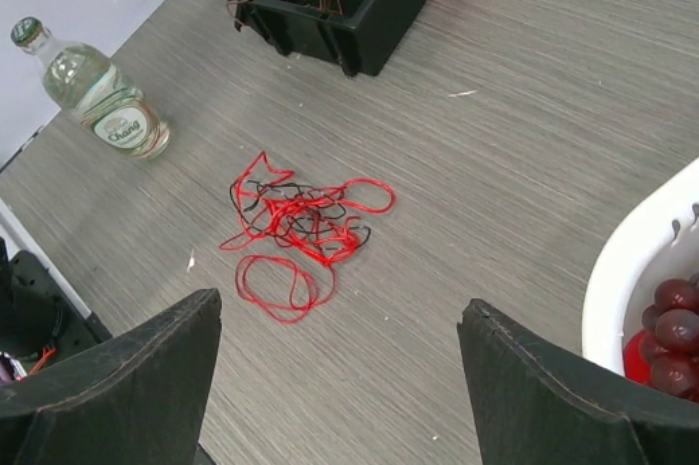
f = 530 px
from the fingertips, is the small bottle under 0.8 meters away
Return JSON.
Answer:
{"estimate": true}
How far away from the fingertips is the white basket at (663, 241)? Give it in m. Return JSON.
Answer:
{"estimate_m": 0.168}
